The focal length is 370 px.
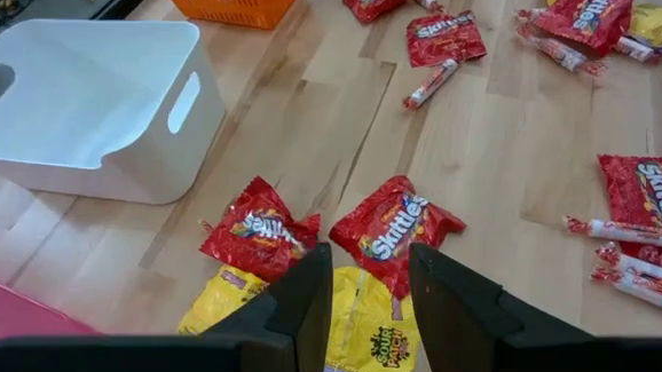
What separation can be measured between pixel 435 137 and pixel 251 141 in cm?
16.4

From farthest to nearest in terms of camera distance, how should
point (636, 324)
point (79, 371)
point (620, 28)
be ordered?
point (620, 28)
point (636, 324)
point (79, 371)

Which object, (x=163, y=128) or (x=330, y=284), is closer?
(x=330, y=284)

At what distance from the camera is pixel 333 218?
287mm

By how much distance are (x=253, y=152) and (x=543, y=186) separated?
23.9 cm

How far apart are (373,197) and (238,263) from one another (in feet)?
0.36

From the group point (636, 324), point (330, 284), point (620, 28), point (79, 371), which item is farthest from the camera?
point (620, 28)

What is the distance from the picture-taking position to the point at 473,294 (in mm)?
72

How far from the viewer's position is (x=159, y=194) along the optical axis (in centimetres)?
29.8

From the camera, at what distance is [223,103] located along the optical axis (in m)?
0.37

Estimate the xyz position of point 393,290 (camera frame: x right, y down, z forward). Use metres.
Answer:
(0.042, 0.070, 0.246)

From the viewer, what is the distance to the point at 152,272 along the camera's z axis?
281 mm

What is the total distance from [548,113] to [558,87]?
35 mm

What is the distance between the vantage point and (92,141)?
357mm

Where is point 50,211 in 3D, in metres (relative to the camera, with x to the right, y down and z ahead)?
(-0.245, 0.022, 0.326)

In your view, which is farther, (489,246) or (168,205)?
(168,205)

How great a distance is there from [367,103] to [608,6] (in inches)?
9.64

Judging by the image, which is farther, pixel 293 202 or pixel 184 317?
pixel 293 202

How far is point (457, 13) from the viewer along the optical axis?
40.5cm

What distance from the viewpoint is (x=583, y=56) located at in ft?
1.08

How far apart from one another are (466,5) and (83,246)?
445 millimetres

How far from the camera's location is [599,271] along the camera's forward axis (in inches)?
9.31

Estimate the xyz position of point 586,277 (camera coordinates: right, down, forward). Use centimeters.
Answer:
(16.9, 6.0, 23.8)
